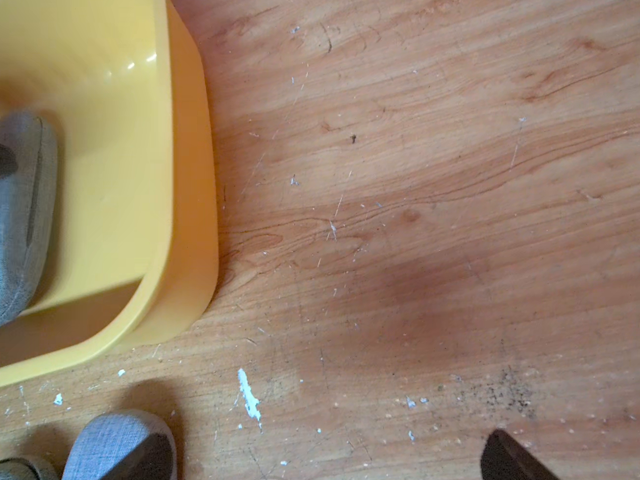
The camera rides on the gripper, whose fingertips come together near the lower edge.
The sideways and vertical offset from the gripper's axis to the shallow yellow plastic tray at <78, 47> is 19.9 centimeters to the left and 11.4 centimeters up.
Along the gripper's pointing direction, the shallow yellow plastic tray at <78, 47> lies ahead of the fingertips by 23.7 centimeters.
